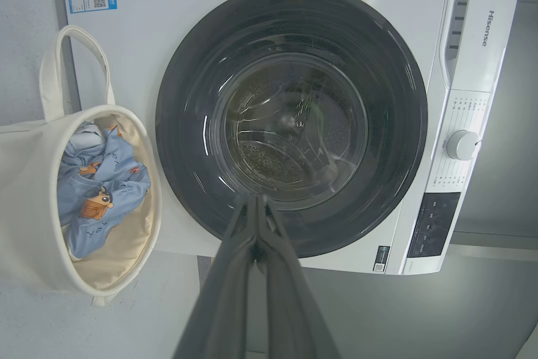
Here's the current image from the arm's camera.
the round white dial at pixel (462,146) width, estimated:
5.9 centimeters
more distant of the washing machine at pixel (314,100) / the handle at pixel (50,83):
the washing machine
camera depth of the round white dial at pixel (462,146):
43.8 centimeters
